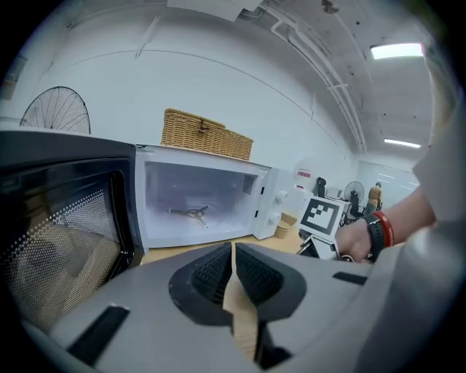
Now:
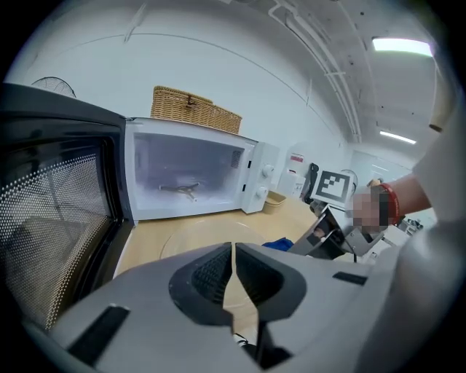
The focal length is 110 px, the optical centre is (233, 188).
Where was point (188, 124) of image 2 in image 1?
[199, 153]
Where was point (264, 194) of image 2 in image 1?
[277, 220]
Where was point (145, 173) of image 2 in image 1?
[155, 195]
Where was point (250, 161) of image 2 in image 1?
[263, 187]
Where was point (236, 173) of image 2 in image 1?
[248, 199]
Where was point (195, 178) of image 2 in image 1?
[205, 200]
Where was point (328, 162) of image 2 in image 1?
[334, 175]
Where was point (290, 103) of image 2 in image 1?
[295, 120]
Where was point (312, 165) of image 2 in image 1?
[319, 179]
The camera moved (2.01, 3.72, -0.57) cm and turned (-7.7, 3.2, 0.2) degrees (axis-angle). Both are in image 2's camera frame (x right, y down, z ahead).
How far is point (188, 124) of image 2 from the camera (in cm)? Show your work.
In image 1: (199, 153)
Lens distortion: too large to triangulate
Depth ~ 21.1 cm
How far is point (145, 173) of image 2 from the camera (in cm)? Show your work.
In image 1: (155, 195)
Lens distortion: too large to triangulate
Depth ~ 37.2 cm
